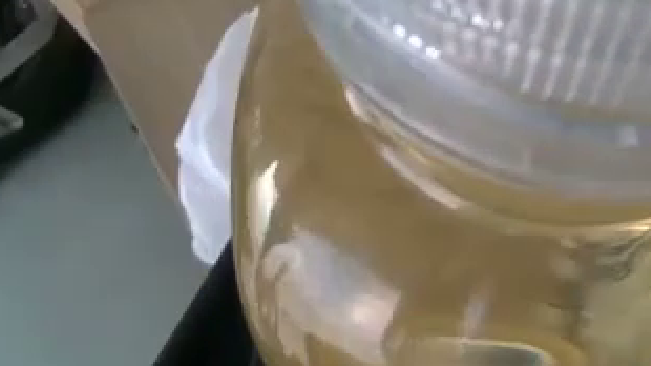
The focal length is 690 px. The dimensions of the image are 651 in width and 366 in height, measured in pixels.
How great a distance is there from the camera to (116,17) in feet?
2.613

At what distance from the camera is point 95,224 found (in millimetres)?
1706

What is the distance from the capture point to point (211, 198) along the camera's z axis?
461mm

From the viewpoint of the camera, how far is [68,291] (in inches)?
63.26

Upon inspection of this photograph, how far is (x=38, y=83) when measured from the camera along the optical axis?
6.107ft

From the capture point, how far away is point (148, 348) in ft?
4.692

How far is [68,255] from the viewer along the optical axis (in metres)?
1.676

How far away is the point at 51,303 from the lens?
160.3cm
